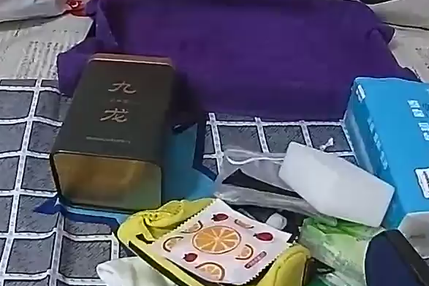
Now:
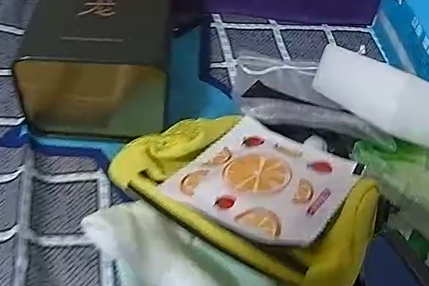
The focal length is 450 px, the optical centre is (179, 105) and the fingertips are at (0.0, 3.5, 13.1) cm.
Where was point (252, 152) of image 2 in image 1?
[217, 224]
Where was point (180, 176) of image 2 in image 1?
[164, 239]
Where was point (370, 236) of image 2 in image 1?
[299, 284]
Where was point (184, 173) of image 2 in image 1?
[167, 237]
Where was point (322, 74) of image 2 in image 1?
[285, 165]
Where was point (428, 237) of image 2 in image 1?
out of view
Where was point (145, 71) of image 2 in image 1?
[146, 165]
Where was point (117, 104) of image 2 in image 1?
[128, 186]
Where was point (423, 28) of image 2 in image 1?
[375, 125]
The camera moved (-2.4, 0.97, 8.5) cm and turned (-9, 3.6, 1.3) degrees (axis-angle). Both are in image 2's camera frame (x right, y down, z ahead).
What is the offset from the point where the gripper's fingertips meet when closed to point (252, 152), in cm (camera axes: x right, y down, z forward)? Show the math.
In image 1: (217, 224)
Lens distortion: small
With the camera's turn undone = (217, 224) rotated by (9, -3.6, -1.3) degrees = (190, 150)
Parallax in x = 190 - 252 = -62 px
Pixels from centre = 190 - 179 = 11 px
Depth = (focal length * move right - pixels from centre * move ahead) / parallax = (450 * (-2.4) - 11 * 8.5) / (-62) = (-1080 - 93.5) / (-62) = -1173.5 / (-62) = 18.9 cm
Right of the camera = (x - centre x) * depth / focal length = (252 - 179) * 18.9 / 450 = 3.1 cm
Down from the camera = (y - centre y) * depth / focal length = (152 - 105) * 18.9 / 450 = 2.0 cm
From the fingertips = (right, down, depth) - fingertips = (3.1, 2.0, 18.9) - (0.0, 3.5, 13.1) = (3.1, -1.5, 5.8) cm
If I closed now, would that point be between the fingertips? no
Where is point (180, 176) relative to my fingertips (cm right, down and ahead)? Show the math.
In image 1: (164, 239)
Lens distortion: small
With the camera's turn undone = (164, 239) rotated by (9, -3.6, -1.3) degrees = (139, 166)
Parallax in x = 139 - 180 = -41 px
Pixels from centre = 139 - 179 = -40 px
Depth = (focal length * move right - pixels from centre * move ahead) / parallax = (450 * (-2.4) - (-40) * 8.5) / (-41) = (-1080 - (-340)) / (-41) = -740 / (-41) = 18.0 cm
Right of the camera = (x - centre x) * depth / focal length = (180 - 179) * 18.0 / 450 = 0.0 cm
Down from the camera = (y - centre y) * depth / focal length = (176 - 105) * 18.0 / 450 = 2.8 cm
From the fingertips = (right, down, depth) - fingertips = (0.0, 2.8, 18.0) - (0.0, 3.5, 13.1) = (0.0, -0.7, 4.9) cm
If I closed now, would that point be between the fingertips? no
